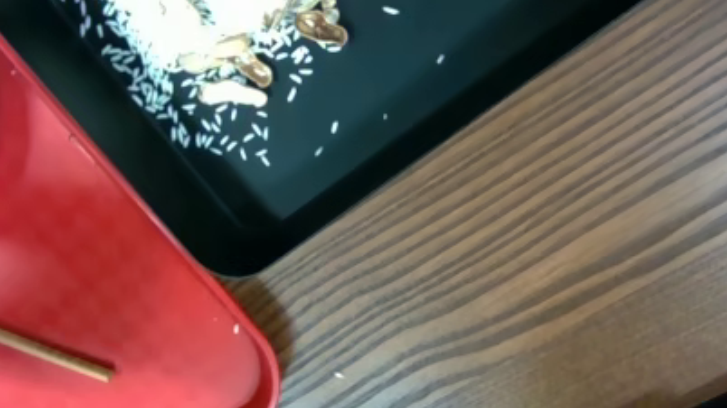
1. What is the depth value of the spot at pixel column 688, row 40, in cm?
26.5 cm
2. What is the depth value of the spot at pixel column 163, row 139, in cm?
30.5 cm
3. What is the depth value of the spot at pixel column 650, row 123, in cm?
27.7 cm
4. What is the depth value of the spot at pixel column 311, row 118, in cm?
29.3 cm
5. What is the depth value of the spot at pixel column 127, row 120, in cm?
30.0 cm
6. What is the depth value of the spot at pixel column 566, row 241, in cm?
29.8 cm
